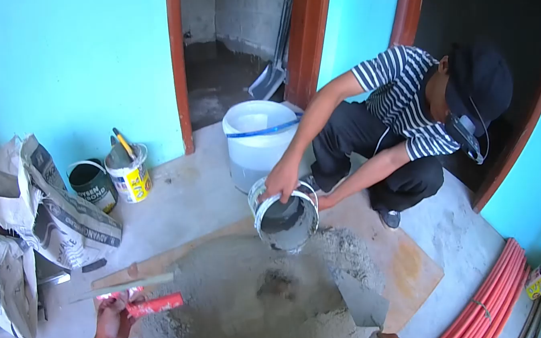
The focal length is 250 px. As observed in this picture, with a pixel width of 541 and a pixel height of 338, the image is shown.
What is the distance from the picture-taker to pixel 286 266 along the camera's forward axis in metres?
0.75

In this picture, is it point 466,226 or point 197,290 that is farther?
point 466,226

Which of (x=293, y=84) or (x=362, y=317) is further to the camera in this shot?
(x=293, y=84)

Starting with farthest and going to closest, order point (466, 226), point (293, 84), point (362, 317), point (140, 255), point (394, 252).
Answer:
point (293, 84), point (466, 226), point (394, 252), point (140, 255), point (362, 317)

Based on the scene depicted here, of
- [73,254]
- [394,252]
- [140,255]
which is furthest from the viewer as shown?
[394,252]

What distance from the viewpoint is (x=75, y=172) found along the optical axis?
75.7 cm

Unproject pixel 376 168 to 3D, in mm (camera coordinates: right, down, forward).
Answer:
(346, -6, 752)

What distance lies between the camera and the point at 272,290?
71.6 cm

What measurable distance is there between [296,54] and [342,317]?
142.7 cm

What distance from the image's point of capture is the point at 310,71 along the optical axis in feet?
4.64

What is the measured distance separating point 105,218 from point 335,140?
33.95 inches

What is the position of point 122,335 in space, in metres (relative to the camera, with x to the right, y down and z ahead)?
(-0.274, 0.307, 0.317)

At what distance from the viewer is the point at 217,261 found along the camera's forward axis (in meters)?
0.73

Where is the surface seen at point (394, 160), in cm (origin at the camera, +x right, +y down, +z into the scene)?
(38.5, -3.2, 69.7)

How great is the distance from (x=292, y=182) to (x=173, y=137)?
29.57 inches

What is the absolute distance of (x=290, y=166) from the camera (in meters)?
0.59

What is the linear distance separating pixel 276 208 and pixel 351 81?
0.49 metres

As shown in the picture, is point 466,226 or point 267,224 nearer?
point 267,224

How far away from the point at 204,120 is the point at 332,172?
3.007 feet

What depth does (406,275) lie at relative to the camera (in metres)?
0.76

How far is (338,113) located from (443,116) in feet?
1.14

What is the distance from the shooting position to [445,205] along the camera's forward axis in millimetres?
1036

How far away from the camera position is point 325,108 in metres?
0.61
